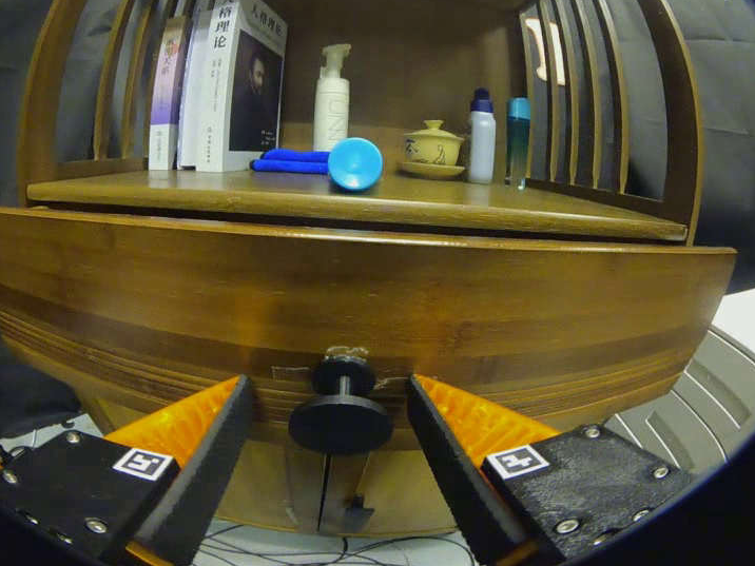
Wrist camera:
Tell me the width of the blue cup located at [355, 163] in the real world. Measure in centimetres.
3 cm
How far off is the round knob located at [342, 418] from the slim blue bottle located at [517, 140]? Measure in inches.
18 in
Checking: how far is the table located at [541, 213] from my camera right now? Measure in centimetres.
18 cm
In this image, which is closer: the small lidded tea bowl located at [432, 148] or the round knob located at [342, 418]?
The round knob
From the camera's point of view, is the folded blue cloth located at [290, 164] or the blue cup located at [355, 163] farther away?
The folded blue cloth
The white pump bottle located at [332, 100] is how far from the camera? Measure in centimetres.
40 cm
